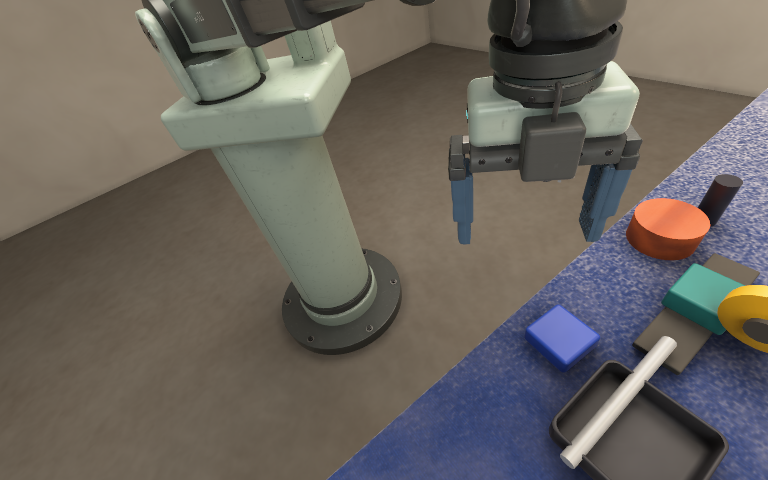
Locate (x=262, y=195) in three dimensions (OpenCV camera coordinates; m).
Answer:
(-0.300, -0.110, 0.845)

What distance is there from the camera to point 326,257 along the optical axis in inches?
40.48

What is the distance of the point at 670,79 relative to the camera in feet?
6.703

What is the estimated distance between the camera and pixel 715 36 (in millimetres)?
1794

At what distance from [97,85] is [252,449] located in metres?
2.408

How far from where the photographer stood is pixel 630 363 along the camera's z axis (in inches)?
12.88

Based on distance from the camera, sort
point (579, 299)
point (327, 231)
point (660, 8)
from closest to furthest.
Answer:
1. point (579, 299)
2. point (327, 231)
3. point (660, 8)

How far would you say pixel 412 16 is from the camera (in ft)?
10.446

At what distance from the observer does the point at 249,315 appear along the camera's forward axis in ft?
4.639

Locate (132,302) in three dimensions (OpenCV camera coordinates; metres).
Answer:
(-1.178, 0.293, 1.602)

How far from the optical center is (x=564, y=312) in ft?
1.156

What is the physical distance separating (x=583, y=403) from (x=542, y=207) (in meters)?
1.365

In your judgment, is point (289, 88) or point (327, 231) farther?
point (327, 231)

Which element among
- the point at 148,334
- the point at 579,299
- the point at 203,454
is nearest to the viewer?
the point at 579,299

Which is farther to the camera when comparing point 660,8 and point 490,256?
point 660,8

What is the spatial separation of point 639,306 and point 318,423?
0.979 metres

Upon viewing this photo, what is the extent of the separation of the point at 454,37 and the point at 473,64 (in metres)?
0.546

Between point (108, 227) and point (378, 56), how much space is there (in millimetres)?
2554

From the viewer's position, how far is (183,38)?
61.1 centimetres

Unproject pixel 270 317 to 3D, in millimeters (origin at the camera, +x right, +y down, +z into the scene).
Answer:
(-460, 314, 1386)

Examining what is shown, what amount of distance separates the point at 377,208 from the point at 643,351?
147.5cm

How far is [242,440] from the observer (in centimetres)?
106.8
